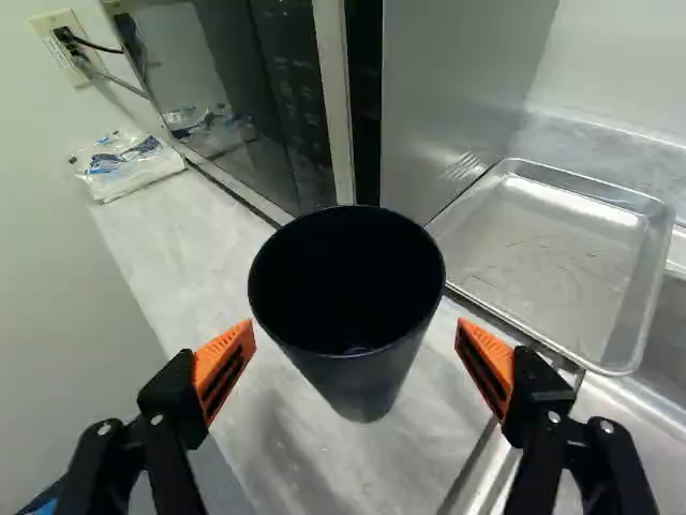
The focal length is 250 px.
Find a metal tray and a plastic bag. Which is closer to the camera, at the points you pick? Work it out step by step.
Metal tray: pixel (553, 249), depth ≈ 32.4 cm
Plastic bag: pixel (127, 160), depth ≈ 48.6 cm
Compare the depths: 32.4 < 48.6
Closer to the camera: metal tray
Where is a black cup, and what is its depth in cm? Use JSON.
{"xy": [346, 281], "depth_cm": 18.2}
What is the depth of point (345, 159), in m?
0.18
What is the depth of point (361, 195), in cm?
20.3
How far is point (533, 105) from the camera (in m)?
0.41
